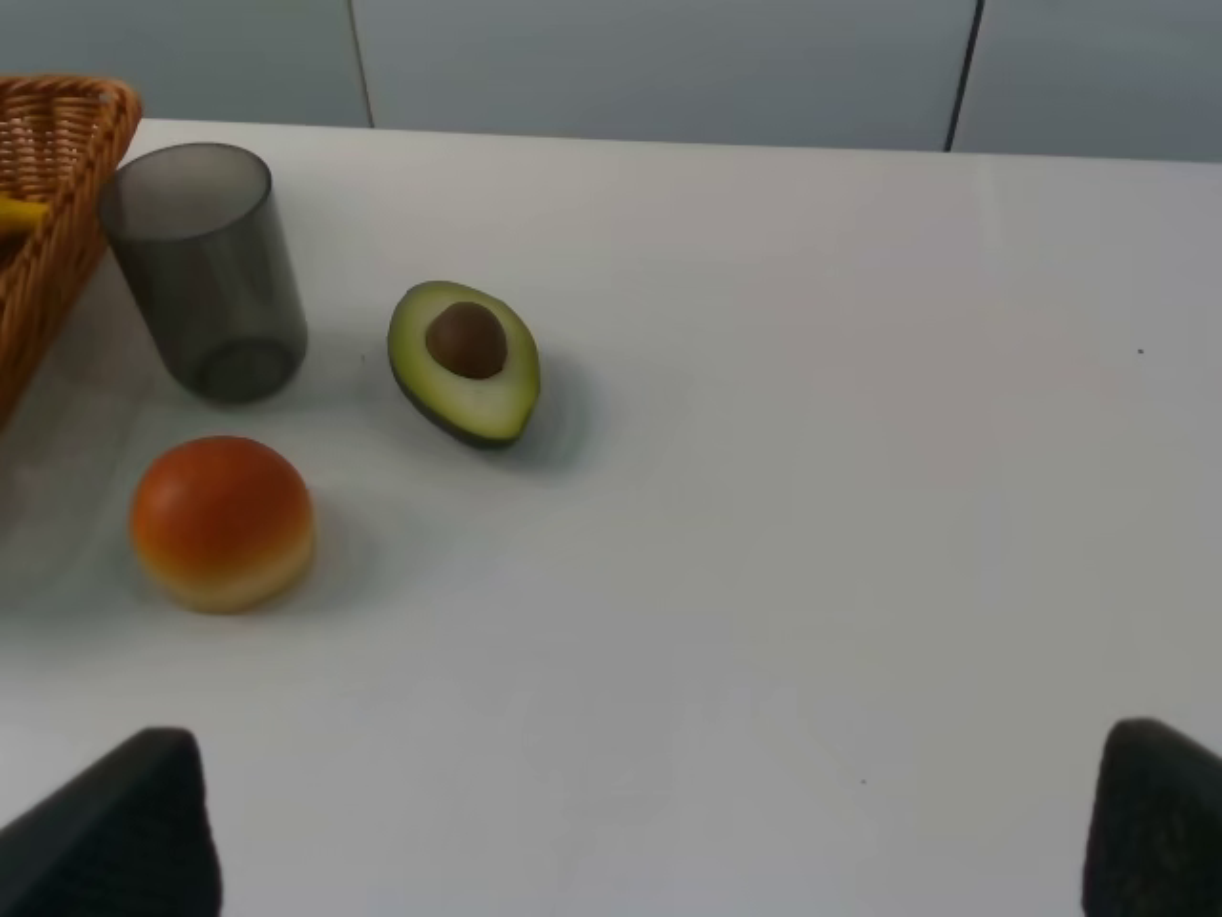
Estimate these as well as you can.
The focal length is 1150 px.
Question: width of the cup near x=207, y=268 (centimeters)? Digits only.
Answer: 4.9

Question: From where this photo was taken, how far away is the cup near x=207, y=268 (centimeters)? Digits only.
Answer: 36.0

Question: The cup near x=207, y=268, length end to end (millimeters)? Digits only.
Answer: 87

